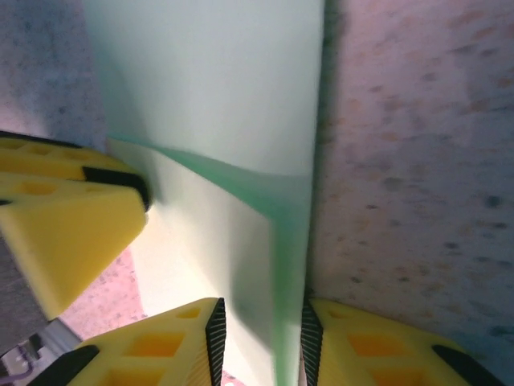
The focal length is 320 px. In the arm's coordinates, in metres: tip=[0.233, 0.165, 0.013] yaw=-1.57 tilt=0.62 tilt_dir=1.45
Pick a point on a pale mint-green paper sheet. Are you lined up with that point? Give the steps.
Pale mint-green paper sheet: at (210, 82)
Spot straight below the gripper: (274, 300)
Error right in the picture: about -0.022 m
Error up in the picture: about 0.063 m
Picture right, in the arm's axes = (cos(yaw), sin(yaw)) = (cos(-1.57), sin(-1.57)) = (0.001, -1.000)
Picture up, in the arm's axes = (-sin(yaw), cos(yaw)) = (1.000, 0.001)
Move = error right * picture right + error up * picture up = -0.022 * (0.001, -1.000) + 0.063 * (1.000, 0.001) = (0.063, 0.022) m
Target = tip + move = (0.233, 0.165) + (0.063, 0.022) = (0.296, 0.187) m
Distance to move = sqrt(0.063^2 + 0.022^2) = 0.067 m
Lined up (within 0.02 m)? 0.067 >= 0.02, so no
